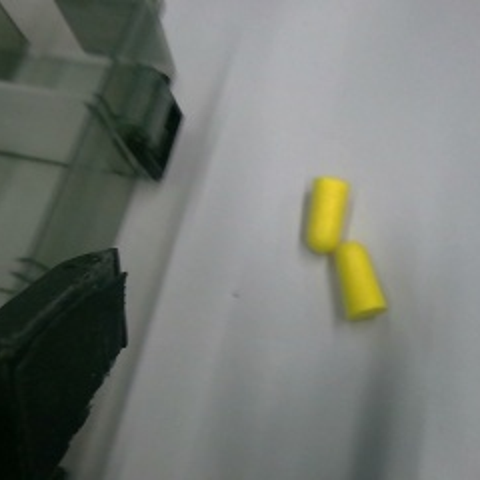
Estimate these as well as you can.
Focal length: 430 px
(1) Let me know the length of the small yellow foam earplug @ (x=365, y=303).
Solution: 2 cm
